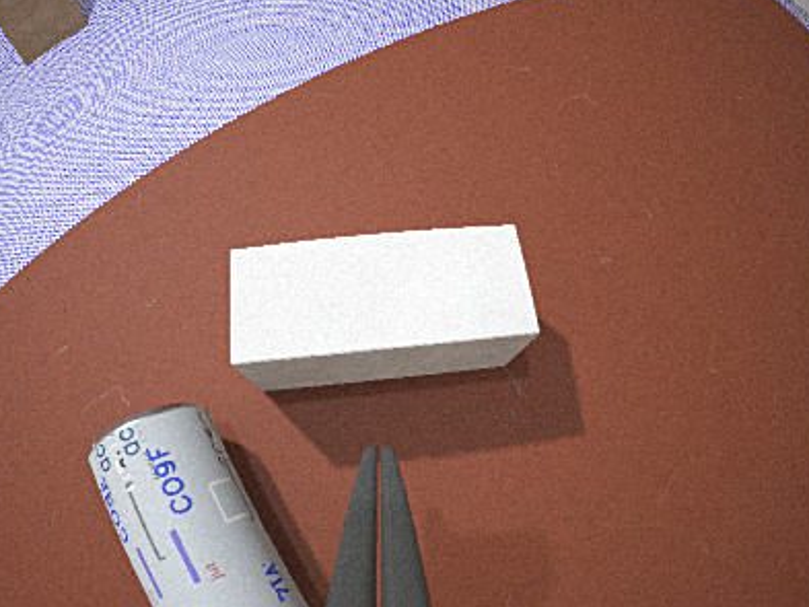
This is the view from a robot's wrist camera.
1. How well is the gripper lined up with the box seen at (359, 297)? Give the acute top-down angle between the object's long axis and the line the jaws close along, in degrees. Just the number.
6
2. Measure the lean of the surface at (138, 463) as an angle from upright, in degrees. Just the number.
84
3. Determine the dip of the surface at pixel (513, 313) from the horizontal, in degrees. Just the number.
0
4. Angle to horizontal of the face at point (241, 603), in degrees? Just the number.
31
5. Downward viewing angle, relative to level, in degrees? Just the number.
68
